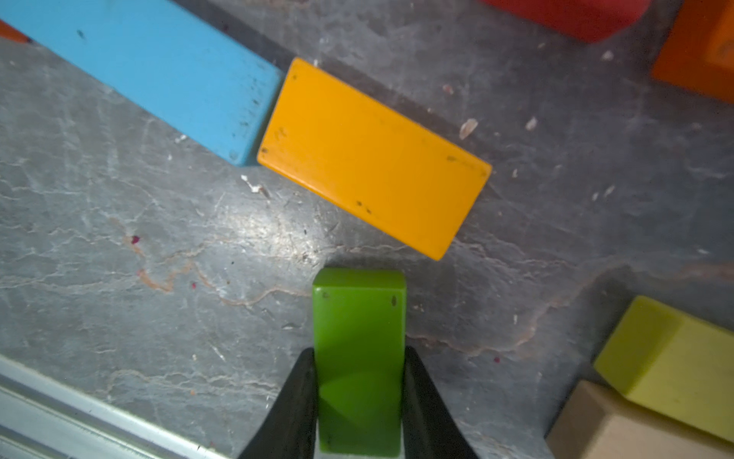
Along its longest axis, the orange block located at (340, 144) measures 6 cm.
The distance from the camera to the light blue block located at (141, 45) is 7 cm.
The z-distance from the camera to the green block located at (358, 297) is 8 cm.
